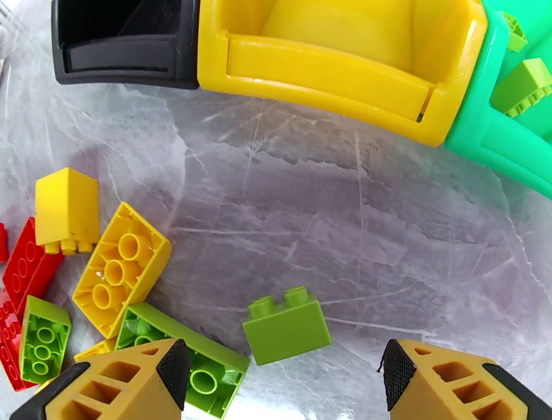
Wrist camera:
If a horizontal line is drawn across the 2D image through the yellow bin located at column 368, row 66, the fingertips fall below it.
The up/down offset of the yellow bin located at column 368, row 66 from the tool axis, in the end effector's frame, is 9.0cm up.
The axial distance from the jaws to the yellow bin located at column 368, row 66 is 6.5cm.
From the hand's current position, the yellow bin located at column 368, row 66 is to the right.
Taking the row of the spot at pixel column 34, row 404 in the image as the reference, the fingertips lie above it.
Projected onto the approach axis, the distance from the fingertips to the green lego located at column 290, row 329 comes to 1.7cm.
